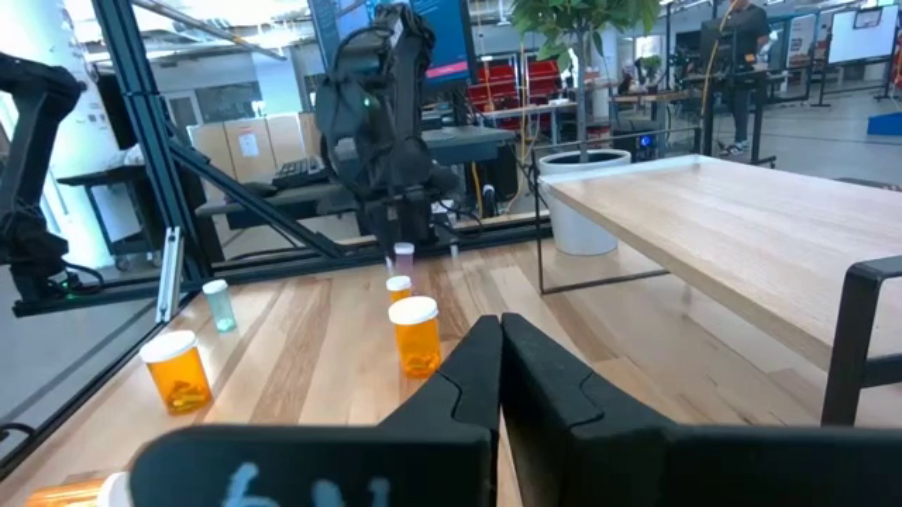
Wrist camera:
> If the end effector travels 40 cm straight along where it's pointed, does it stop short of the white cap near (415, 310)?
nope
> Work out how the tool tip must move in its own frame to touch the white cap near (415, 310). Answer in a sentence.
It's 4.9 cm left, 14.2 cm down and 28.3 cm forward in the gripper's frame.
